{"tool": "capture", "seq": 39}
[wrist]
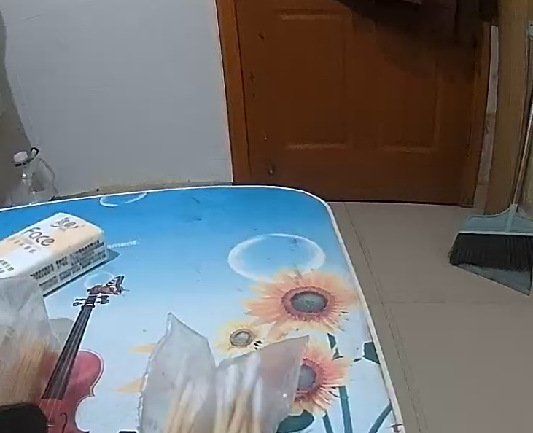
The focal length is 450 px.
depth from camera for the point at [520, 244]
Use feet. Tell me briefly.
Looks like 3.8 ft.
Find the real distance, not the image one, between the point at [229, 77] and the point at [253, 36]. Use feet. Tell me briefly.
I get 0.5 ft.
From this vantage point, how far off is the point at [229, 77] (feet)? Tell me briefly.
Roughly 4.6 ft.
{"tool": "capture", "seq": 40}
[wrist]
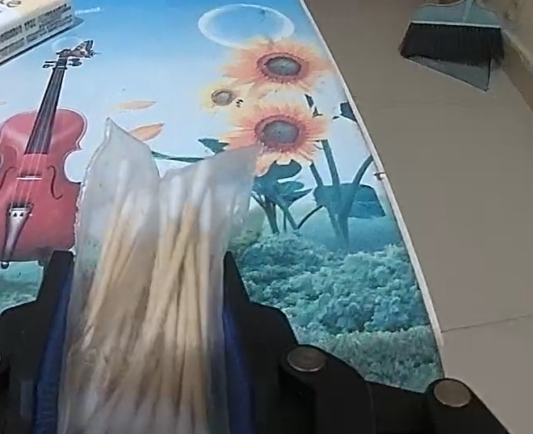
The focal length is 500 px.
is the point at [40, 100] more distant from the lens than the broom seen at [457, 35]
No
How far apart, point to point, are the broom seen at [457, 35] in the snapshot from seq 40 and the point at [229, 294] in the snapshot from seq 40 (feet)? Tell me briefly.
Best guess: 4.3 ft.
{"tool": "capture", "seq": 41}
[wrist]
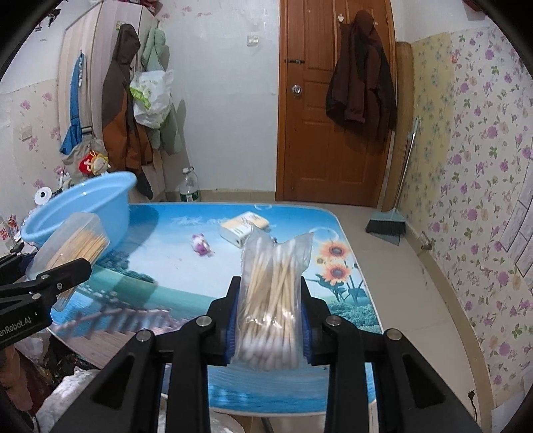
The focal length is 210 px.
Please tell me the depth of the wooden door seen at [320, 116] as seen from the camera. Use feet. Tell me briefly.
4.2 ft, roughly.
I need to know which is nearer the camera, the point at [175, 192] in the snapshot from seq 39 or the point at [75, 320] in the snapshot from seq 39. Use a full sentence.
The point at [75, 320] in the snapshot from seq 39 is nearer.
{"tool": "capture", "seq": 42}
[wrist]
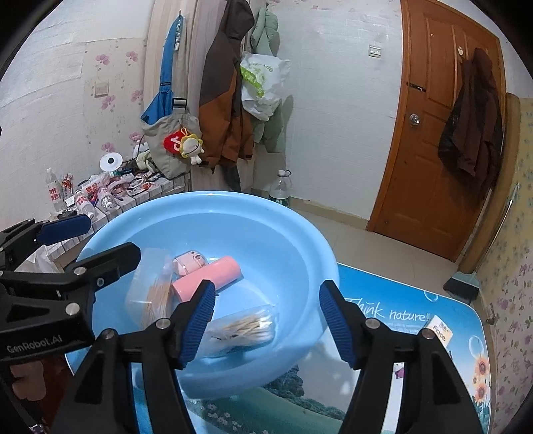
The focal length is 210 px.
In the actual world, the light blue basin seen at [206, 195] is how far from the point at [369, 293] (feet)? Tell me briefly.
roughly 0.9 ft
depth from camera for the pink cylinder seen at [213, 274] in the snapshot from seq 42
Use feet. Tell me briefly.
0.8 ft, roughly.
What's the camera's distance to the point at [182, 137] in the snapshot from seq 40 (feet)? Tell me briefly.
It's 0.6 ft away.
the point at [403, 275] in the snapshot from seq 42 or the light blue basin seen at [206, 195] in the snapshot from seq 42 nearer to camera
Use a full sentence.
It looks like the light blue basin seen at [206, 195] in the snapshot from seq 42 is nearer.
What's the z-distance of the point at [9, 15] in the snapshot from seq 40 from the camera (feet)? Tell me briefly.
0.6 ft or so.
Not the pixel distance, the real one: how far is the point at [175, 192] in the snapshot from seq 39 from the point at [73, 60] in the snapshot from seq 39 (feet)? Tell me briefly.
Looks like 4.2 ft.
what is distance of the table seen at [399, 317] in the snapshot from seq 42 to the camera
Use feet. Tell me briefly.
Roughly 0.7 ft from the viewpoint.
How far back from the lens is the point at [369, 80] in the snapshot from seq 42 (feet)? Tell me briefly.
3.0 ft.
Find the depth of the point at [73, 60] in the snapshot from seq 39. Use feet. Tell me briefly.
About 4.4 ft from the camera.
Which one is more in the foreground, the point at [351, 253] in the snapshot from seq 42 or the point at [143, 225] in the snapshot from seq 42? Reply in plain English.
The point at [143, 225] in the snapshot from seq 42, I think.
